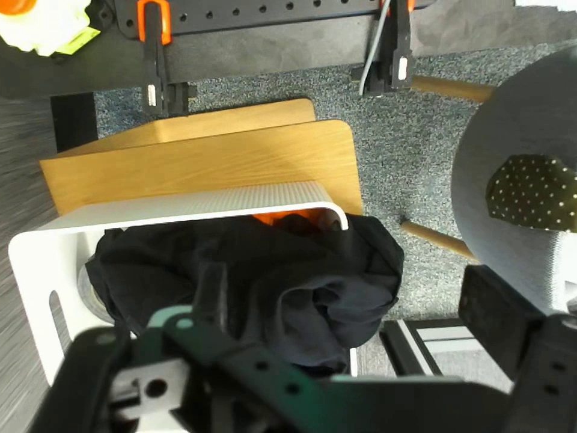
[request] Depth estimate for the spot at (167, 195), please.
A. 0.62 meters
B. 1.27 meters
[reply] A
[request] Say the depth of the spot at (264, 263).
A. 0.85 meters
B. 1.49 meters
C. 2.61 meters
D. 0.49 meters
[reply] D
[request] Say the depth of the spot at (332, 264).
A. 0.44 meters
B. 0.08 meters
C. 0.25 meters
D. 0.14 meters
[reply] A
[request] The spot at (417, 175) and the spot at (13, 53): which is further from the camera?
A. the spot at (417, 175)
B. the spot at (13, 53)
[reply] A
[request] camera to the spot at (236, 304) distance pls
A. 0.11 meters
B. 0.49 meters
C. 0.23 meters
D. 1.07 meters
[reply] B
